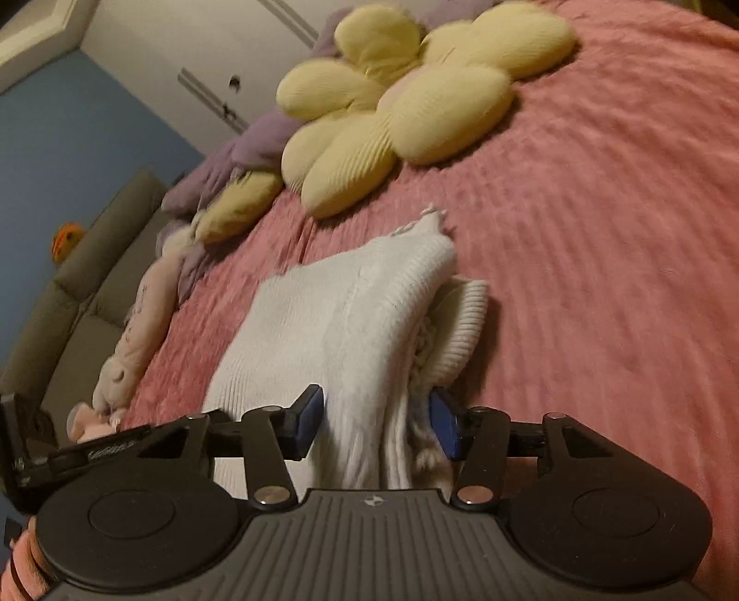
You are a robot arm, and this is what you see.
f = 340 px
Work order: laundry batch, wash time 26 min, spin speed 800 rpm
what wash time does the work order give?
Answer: The wash time is 26 min.
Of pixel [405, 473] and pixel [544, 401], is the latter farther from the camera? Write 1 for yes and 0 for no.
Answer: 1
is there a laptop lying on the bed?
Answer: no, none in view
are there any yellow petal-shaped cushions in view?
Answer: yes, toward the top
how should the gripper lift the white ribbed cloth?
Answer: Pinch a bunched fold firmly and lift slowly so it doesn't slip or drag the bedding.
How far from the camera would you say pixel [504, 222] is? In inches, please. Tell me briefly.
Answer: The camera is separated from pixel [504, 222] by 8.6 inches.
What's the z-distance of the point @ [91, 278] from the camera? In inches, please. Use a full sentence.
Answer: The estimated depth of the point @ [91, 278] from the camera is 48.7 inches.
